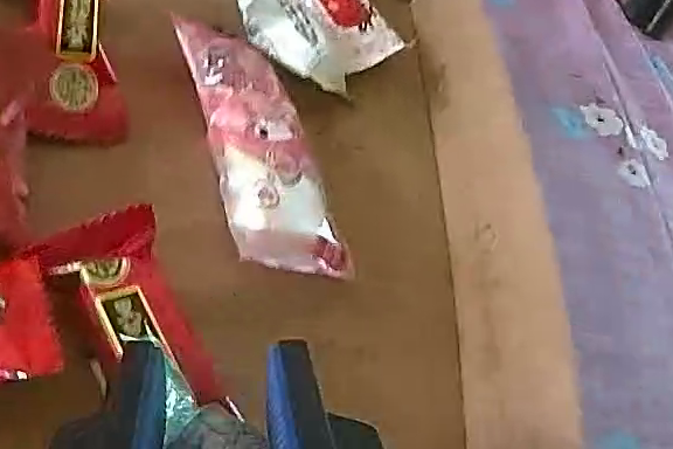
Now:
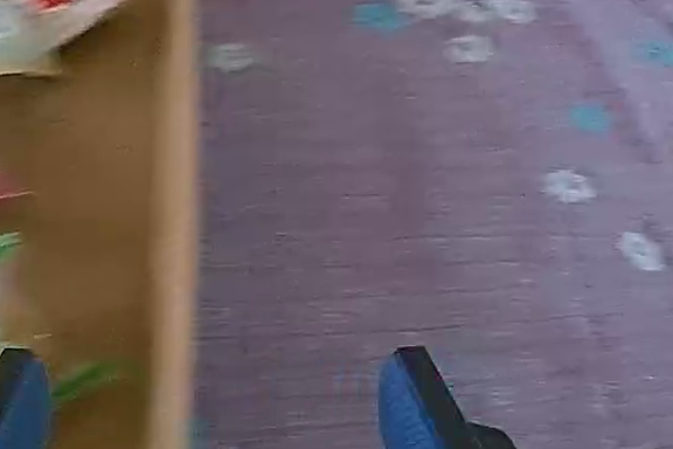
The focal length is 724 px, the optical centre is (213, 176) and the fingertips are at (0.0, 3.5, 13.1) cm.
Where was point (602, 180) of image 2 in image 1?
out of view
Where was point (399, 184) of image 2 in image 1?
[600, 285]
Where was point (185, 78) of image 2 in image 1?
[522, 151]
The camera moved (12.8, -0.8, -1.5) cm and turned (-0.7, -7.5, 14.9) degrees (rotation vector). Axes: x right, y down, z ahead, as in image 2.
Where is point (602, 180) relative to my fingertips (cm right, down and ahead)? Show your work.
Same point in image 1: out of view, so can't triangulate
Depth by eye ~ 25.8 cm
Right of the camera ~ 15.5 cm
Down from the camera ~ 0.2 cm
From the fingertips = (right, down, depth) - fingertips = (15.5, 0.2, 25.8) - (0.0, 3.5, 13.1) = (15.5, -3.3, 12.7) cm
If I closed now, would that point be between the fingertips? no
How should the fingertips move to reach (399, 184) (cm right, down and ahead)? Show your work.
Same point in image 1: (600, 285)
Lens distortion: too large to triangulate
Depth by eye ~ 24.6 cm
Right of the camera ~ 6.5 cm
Down from the camera ~ 0.3 cm
From the fingertips = (right, down, depth) - fingertips = (6.5, 0.3, 24.6) - (0.0, 3.5, 13.1) = (6.5, -3.2, 11.5) cm
If I closed now, would that point be between the fingertips? no
